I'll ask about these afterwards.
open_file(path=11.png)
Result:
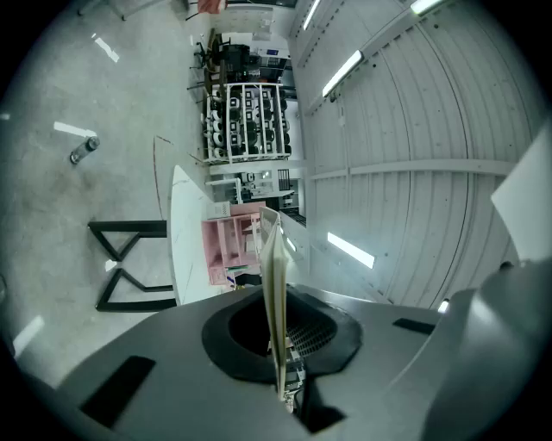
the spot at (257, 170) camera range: 3.3 m
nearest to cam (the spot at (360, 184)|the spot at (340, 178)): the spot at (360, 184)
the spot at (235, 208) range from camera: 0.7 m
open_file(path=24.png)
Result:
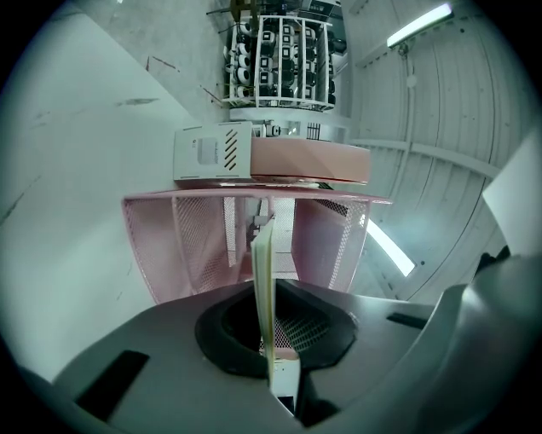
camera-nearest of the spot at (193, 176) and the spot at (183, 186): the spot at (193, 176)
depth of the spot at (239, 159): 0.2 m
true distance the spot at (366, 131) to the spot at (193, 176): 3.3 m
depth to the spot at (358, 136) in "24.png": 2.4 m
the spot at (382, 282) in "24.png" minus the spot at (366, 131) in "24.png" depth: -0.5 m
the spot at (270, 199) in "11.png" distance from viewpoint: 5.2 m
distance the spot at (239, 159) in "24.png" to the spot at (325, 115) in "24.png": 3.2 m
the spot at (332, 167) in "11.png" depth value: 2.8 m
